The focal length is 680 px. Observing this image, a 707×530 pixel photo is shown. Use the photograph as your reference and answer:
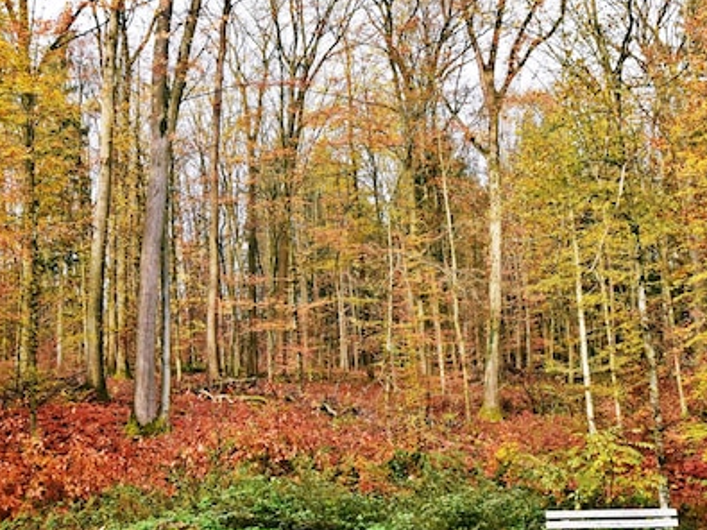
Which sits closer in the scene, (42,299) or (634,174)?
(634,174)

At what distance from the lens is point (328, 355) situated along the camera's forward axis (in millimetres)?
34064

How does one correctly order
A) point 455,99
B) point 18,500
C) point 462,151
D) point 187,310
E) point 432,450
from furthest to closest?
point 187,310, point 462,151, point 455,99, point 432,450, point 18,500

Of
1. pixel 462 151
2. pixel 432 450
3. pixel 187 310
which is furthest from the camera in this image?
pixel 187 310

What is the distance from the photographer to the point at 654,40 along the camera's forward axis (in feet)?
37.1

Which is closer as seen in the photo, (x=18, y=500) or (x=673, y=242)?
(x=18, y=500)

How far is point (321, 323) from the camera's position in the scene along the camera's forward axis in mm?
34366

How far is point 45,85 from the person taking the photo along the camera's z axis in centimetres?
1417

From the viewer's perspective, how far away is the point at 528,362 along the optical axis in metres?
26.9

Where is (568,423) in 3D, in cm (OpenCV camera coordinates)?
(548, 404, 1682)

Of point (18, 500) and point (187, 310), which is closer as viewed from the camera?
point (18, 500)

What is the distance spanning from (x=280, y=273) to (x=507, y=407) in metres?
8.36

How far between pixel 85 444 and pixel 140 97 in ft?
55.7

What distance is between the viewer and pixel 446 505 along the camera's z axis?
31.4 ft

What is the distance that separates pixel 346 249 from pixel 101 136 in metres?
8.98

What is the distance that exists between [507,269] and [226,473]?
51.4 ft

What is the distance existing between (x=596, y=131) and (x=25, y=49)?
1207 cm

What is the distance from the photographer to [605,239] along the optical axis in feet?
35.1

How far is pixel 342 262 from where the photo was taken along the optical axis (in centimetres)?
2764

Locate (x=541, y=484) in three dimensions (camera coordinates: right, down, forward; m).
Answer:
(2.98, 3.47, 10.47)

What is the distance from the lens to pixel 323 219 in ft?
113

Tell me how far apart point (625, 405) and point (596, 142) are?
8.26 meters

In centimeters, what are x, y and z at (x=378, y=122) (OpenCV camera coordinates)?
(83, -458, 2180)
